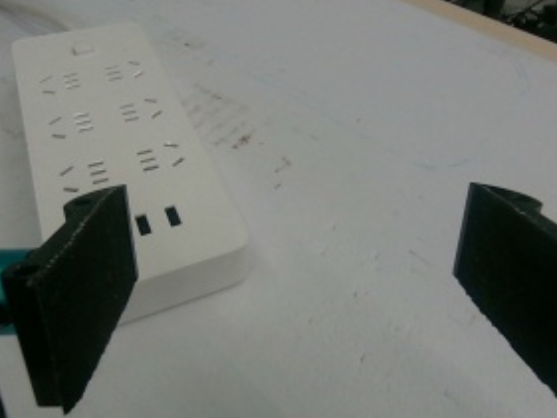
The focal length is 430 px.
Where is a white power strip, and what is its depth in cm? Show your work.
Position in the image: (111, 135)
Edges: (37, 208), (191, 129)
Apparent size = sqrt((191 - 37)^2 + (208 - 129)^2) = 173 px
Real size ≈ 8.8 cm
Depth = focal length * real size / apparent size = 430 * 8.8 / 173 = 21.9 cm
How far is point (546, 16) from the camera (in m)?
1.771
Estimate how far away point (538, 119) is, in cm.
31.3
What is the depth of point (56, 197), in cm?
20.4
